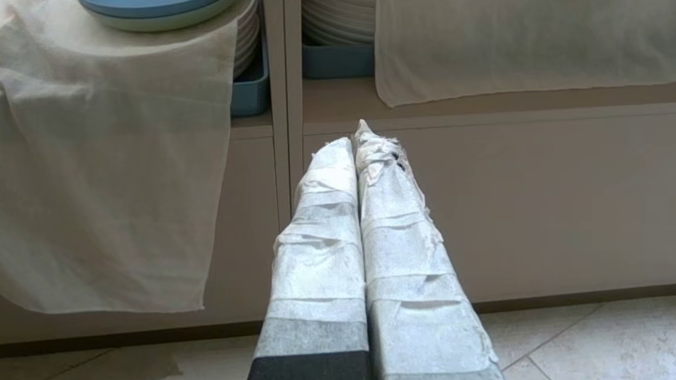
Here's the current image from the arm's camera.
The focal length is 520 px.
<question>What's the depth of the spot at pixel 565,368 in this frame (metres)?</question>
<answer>0.767 metres</answer>
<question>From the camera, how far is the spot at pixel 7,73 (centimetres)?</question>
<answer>49.8 centimetres</answer>
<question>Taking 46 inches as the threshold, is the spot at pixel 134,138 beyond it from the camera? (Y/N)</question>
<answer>N</answer>
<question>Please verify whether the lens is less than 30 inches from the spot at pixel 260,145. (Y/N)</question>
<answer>Y</answer>
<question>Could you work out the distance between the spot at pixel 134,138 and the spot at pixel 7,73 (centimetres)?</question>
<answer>14.4 centimetres</answer>
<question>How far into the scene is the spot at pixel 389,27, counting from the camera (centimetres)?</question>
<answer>55.8 centimetres</answer>
